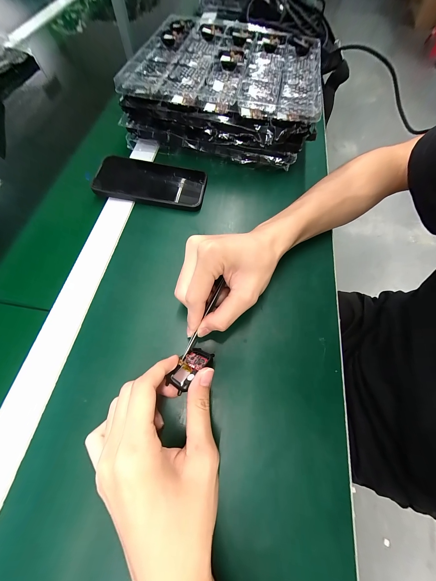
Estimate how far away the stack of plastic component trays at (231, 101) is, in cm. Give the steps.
Opposite edges: (115, 91), (322, 91)
Actual span ~ 36.0 cm
Span in pixels = 322 - 115 = 207 px
Focal length ~ 210 px
Depth = focal length * actual span / span in pixels = 210 * 36.0 / 207 = 36.5 cm
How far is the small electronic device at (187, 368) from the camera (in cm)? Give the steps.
Opposite edges: (213, 354), (177, 393)
Actual span ~ 5.4 cm
Span in pixels = sqrt((213 - 177)**2 + (393 - 354)**2) = 53 px
Depth = focal length * actual span / span in pixels = 210 * 5.4 / 53 = 21.4 cm
